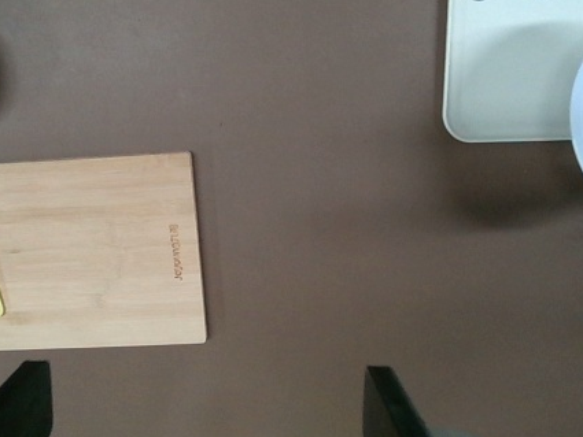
Q: Determine the distance from the surface at (170, 332) to the surface at (26, 52). I need it in centimetres. Round it. Reply in plain English.
A: approx 37 cm
Q: How far away does the surface at (137, 206) sit from the point where this was shot in centimetres? Round it. Reply in plain English.
A: Looks like 61 cm.
Q: How far do you reckon the surface at (137, 206) is from the surface at (56, 203) in centimetres? Round it. Reply in plain English.
A: Roughly 10 cm.
Q: How far does the camera sit from the surface at (96, 208) in centimetres? Round it. Reply in plain English.
A: Around 61 cm.
Q: How far away does the surface at (26, 52) sit from the point where this was shot in centimetres? Round it. Reply in plain English.
A: The depth is 57 cm.
Q: So how far away from us is the surface at (170, 332) in this picture in centimetres? Round it. Reply in plain English.
A: Roughly 66 cm from the viewpoint.
